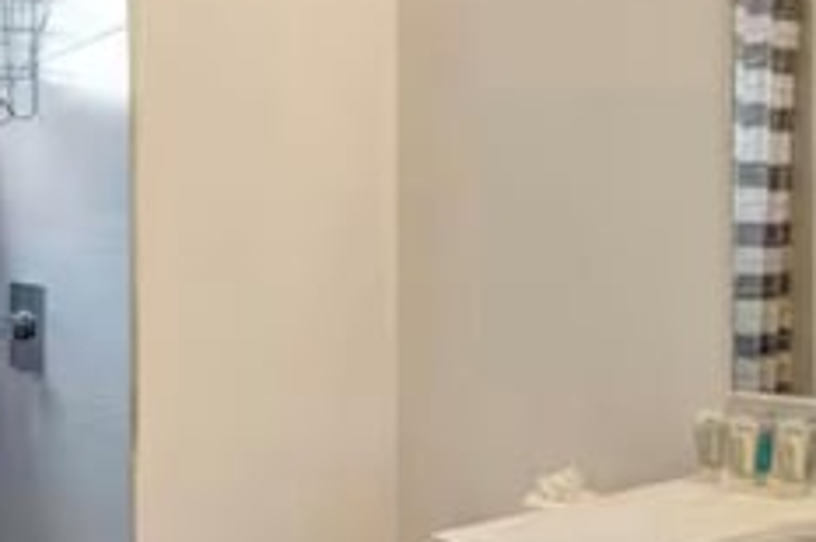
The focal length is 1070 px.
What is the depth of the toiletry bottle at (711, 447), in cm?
152.7
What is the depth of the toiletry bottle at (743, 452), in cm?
146.3
